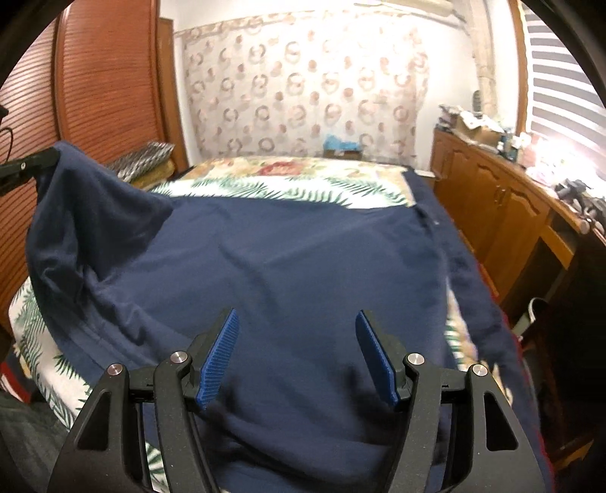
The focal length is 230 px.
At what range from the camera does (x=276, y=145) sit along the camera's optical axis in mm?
2048

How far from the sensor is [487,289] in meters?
0.497

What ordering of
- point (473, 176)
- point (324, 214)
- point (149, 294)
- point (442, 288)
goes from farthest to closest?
point (473, 176)
point (324, 214)
point (149, 294)
point (442, 288)

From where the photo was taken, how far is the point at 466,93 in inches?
53.34

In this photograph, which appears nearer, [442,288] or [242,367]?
[242,367]

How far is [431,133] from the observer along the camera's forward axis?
1.711 metres

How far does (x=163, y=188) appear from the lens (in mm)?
455

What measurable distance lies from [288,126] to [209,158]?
89.6 cm

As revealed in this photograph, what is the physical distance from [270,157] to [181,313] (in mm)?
1487

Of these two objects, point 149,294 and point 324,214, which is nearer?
point 149,294

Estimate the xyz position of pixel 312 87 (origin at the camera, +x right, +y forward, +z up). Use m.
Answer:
(0.144, 1.684, 1.429)

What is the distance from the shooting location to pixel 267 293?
0.193m

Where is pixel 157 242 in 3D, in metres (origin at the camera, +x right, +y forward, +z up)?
(-0.175, 0.259, 0.011)

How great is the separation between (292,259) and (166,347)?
0.446ft

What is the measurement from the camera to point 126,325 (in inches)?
5.96

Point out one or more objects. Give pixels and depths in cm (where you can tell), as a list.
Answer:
- wooden wardrobe (106, 83)
- leaf-print sheet (265, 190): 39.6 cm
- navy blue garment (295, 258): 22.0 cm

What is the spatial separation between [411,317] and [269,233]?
0.174 meters

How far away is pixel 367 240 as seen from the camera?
8.84 inches
